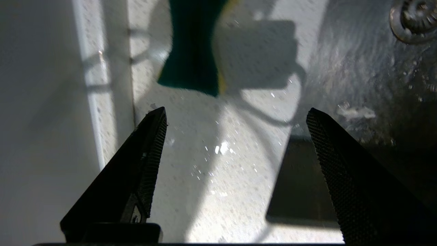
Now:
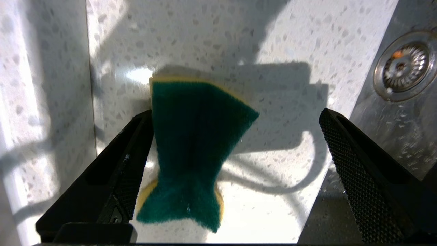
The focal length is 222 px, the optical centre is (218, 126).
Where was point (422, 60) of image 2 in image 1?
out of view
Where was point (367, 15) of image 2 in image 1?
out of view
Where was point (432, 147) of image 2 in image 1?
out of view
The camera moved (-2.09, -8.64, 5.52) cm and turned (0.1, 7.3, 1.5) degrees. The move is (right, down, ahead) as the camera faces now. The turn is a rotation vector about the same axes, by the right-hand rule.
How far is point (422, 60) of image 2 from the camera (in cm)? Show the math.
Match in image 1: out of view, so can't triangulate
Estimated depth ≈ 37.6 cm
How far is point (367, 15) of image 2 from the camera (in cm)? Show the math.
Match in image 1: out of view, so can't triangulate
Estimated depth ≈ 11.1 cm
